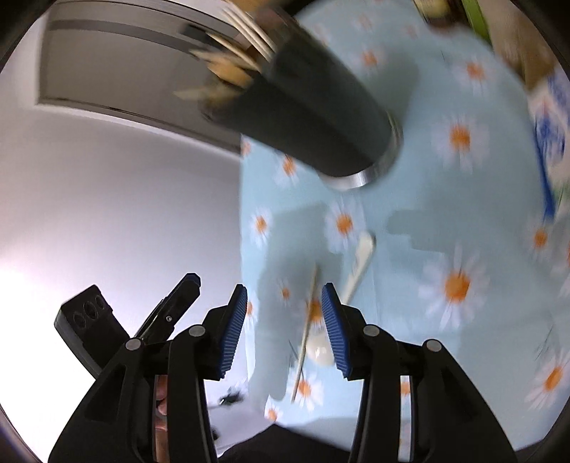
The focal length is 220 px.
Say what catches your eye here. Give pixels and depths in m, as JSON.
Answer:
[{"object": "spoon", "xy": [356, 271], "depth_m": 0.217}, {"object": "holder", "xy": [314, 107], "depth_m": 0.134}, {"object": "chopstick", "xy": [307, 328], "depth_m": 0.252}]

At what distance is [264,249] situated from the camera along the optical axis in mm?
336

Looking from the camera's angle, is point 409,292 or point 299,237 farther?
point 299,237

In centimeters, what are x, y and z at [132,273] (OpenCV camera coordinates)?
(-89.8, 22.6, 107.1)

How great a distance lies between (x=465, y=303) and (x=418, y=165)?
13.8cm

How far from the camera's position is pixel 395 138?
19.9 centimetres

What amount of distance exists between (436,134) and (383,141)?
0.199 ft

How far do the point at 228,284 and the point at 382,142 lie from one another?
1495 mm

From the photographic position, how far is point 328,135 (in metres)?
0.157

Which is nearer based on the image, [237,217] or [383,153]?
[383,153]

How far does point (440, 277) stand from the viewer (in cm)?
15.2

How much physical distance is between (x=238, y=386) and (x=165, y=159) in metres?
1.653

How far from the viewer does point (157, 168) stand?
1308 millimetres

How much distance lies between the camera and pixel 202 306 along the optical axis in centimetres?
135.2

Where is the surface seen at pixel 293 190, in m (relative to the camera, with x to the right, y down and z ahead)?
(0.015, -0.065, 0.308)

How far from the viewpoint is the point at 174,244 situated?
131.1 cm

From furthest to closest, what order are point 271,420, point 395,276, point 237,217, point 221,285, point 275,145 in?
point 237,217
point 221,285
point 271,420
point 395,276
point 275,145

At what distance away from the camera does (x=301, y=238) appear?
0.284 meters
